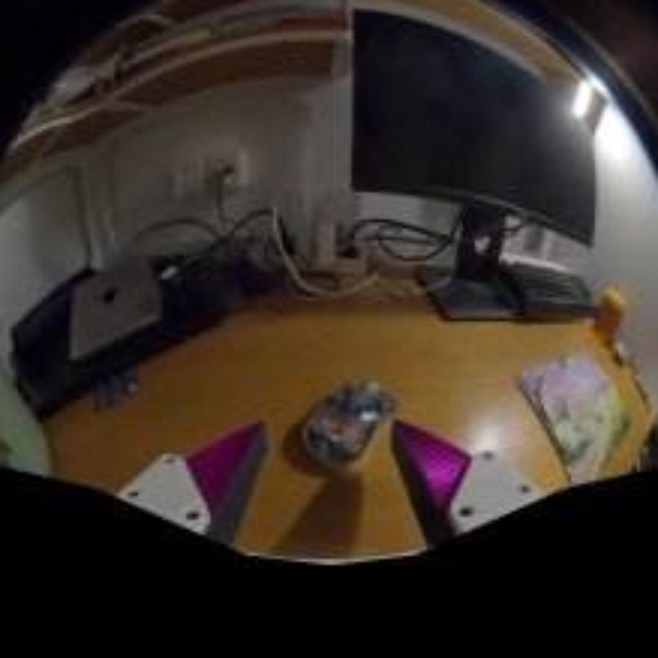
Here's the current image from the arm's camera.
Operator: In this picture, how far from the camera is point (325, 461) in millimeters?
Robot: 195 mm
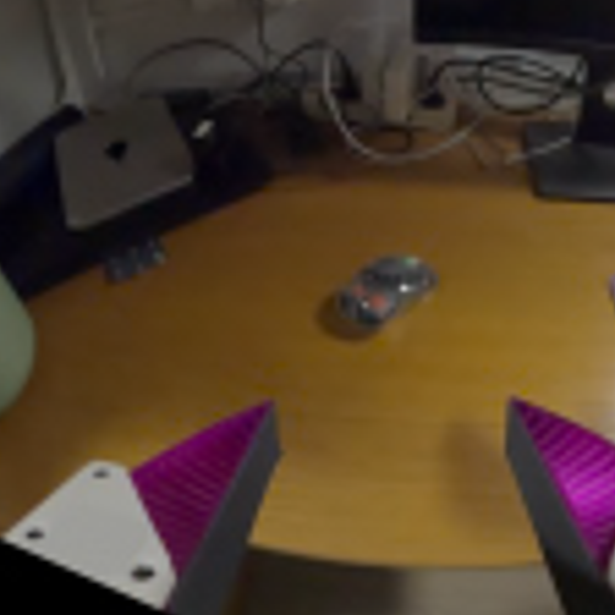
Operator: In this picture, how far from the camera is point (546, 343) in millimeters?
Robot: 396 mm
